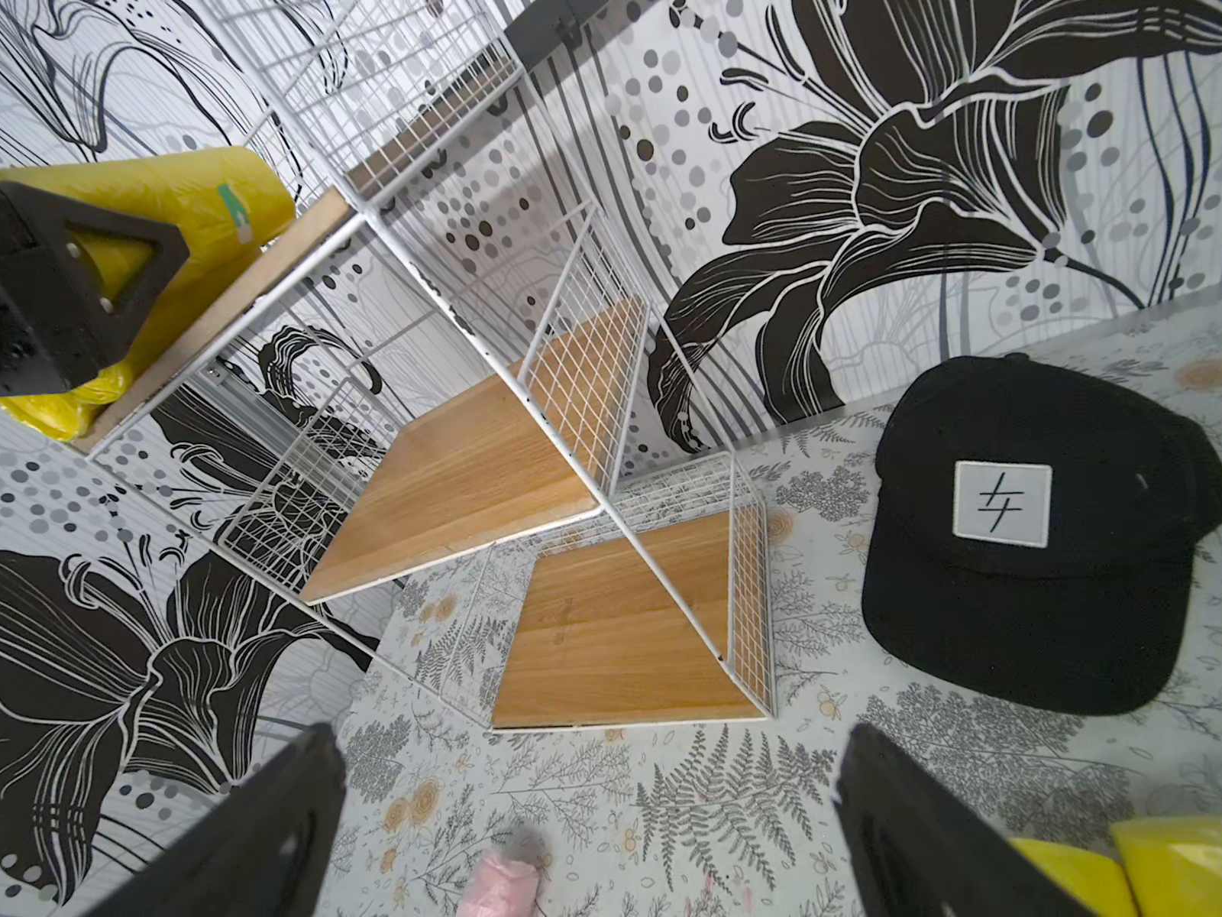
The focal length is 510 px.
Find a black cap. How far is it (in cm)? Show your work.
Position in the image: (1038, 539)
Edge pixels: (973, 688), (1096, 379)
Apparent size = √((1096 − 973)² + (688 − 379)²) = 333 px
Real size ≈ 19.5 cm
Depth = focal length × real size ÷ apparent size = 510 × 19.5 ÷ 333 = 29.9 cm
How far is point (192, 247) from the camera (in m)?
0.263
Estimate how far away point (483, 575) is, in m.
0.717
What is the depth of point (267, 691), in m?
0.687
